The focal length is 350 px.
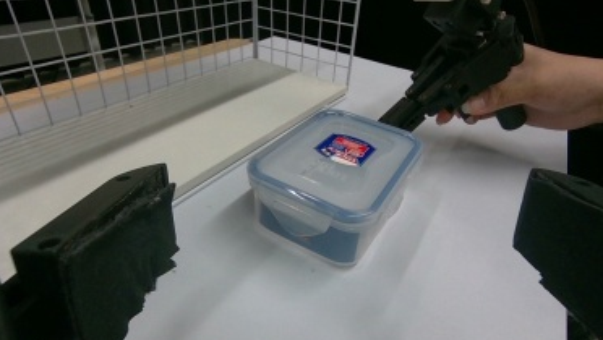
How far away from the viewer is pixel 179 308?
197 millimetres

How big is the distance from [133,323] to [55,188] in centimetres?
12.6

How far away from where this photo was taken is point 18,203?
0.781 feet

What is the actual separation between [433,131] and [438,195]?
4.74 inches

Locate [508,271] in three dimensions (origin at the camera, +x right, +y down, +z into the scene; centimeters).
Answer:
(13.9, 6.8, 23.2)

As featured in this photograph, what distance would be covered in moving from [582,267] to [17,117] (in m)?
0.427

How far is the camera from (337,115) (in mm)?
292

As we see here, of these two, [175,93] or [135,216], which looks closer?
[135,216]

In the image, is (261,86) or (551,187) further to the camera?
(261,86)

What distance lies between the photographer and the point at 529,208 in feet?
0.272

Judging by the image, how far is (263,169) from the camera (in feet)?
0.741

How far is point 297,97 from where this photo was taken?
1.352 feet

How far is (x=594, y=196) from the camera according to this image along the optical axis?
0.070m

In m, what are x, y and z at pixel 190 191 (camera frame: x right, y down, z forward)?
(-0.086, 0.017, 0.275)

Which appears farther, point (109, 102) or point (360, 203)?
point (109, 102)

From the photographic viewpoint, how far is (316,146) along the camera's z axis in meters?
0.252

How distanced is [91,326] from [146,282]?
17 mm
